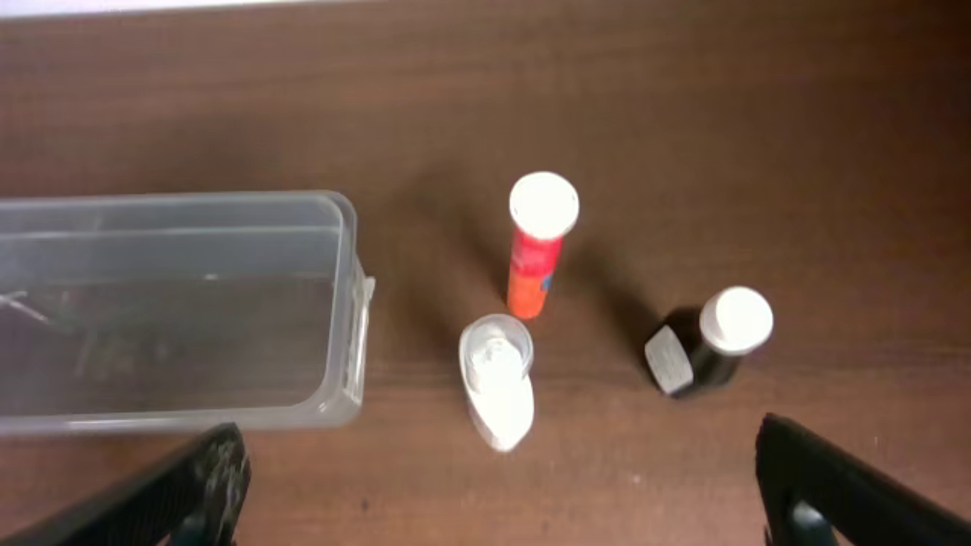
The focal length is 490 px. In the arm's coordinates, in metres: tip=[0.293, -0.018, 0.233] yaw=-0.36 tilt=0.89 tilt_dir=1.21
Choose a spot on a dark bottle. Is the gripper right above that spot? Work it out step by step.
Dark bottle: pixel (709, 334)
Spot straight below the gripper: (481, 494)
Error right in the image ≈ 0.120 m
Error up in the image ≈ 0.075 m
Image right, in the arm's axes = (cos(yaw), sin(yaw)) = (cos(-0.36), sin(-0.36)) = (0.936, -0.352)
Image up, in the arm's axes = (-sin(yaw), cos(yaw)) = (0.352, 0.936)
Move = error right · image right + error up · image up = 0.120 · (0.936, -0.352) + 0.075 · (0.352, 0.936) = (0.139, 0.028) m
Goal = tip + move = (0.293, -0.018) + (0.139, 0.028) = (0.432, 0.010) m
Distance to move = √(0.139² + 0.028²) = 0.142 m
Lined up (within 0.02 m)? 0.142 ≥ 0.02, so no
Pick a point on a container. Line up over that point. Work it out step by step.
Container: pixel (187, 298)
Spot straight below the gripper: (481, 494)
Error right in the image ≈ -0.226 m
Error up in the image ≈ 0.134 m
Image right, in the arm's axes = (cos(yaw), sin(yaw)) = (cos(-0.36), sin(-0.36)) = (0.936, -0.352)
Image up, in the arm's axes = (-sin(yaw), cos(yaw)) = (0.352, 0.936)
Move = error right · image right + error up · image up = -0.226 · (0.936, -0.352) + 0.134 · (0.352, 0.936) = (-0.164, 0.205) m
Goal = tip + move = (0.293, -0.018) + (-0.164, 0.205) = (0.129, 0.187) m
Distance to move = √((-0.164)² + 0.205²) = 0.263 m
Lined up already (within 0.02 m)? 0.263 ≥ 0.02, so no
